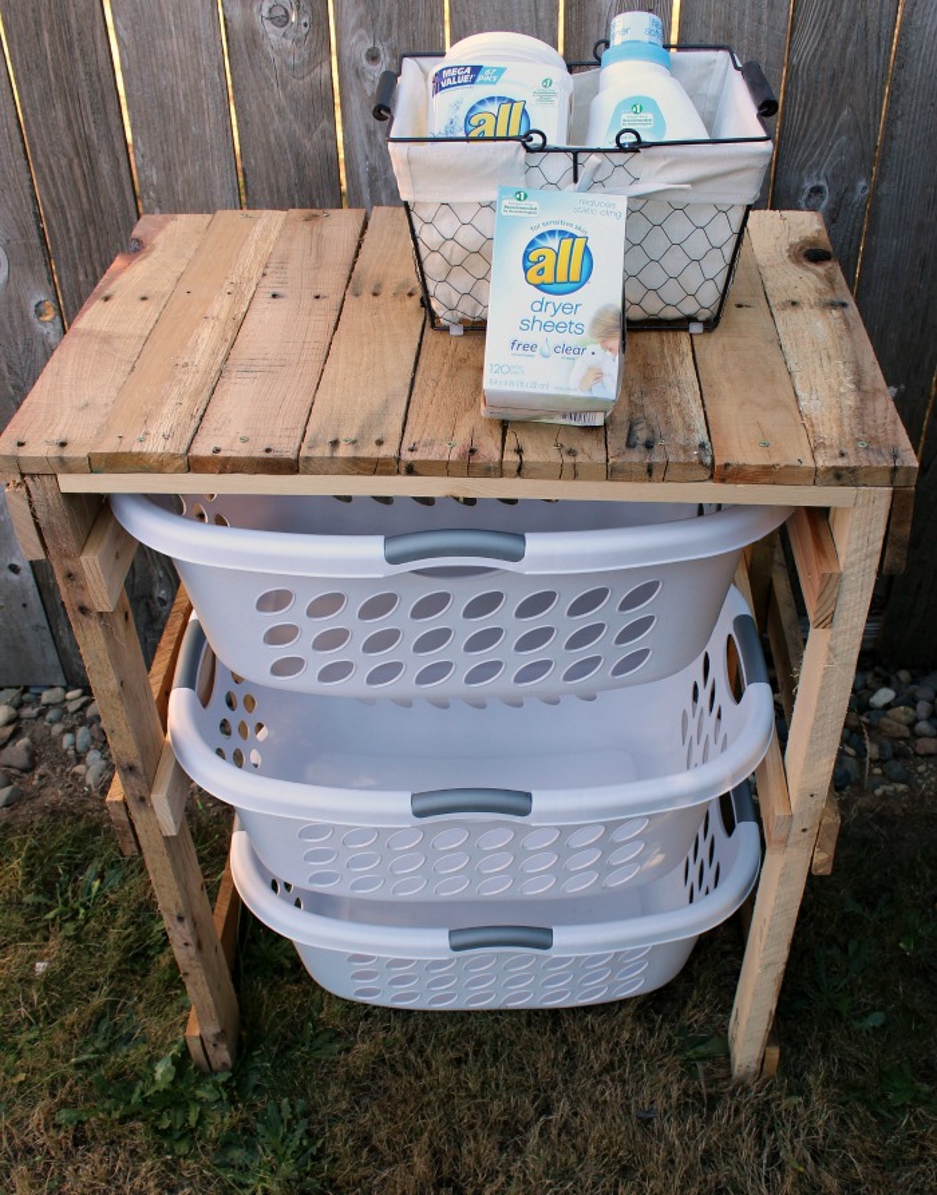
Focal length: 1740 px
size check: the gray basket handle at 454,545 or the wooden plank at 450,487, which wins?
The wooden plank.
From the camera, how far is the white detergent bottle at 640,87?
1.64 metres.
